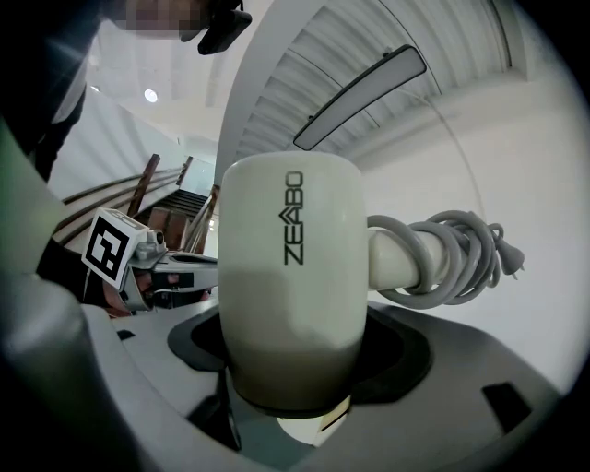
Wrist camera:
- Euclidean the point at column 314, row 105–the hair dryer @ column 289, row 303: 156.8 cm
